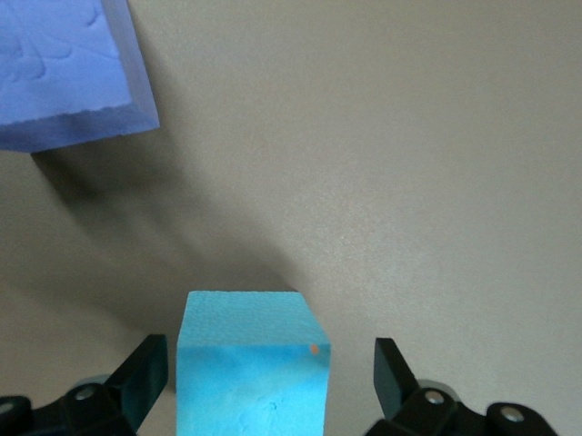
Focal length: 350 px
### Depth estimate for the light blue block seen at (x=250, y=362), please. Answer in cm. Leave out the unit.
12.7

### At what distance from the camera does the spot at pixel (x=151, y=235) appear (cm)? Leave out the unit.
17.3

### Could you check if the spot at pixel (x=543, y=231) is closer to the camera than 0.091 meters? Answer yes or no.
No.

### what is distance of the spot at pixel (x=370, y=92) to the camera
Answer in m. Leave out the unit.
0.185

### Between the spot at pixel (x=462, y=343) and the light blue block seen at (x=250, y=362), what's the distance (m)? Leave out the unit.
0.158

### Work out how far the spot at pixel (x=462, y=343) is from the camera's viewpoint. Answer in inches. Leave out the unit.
8.8

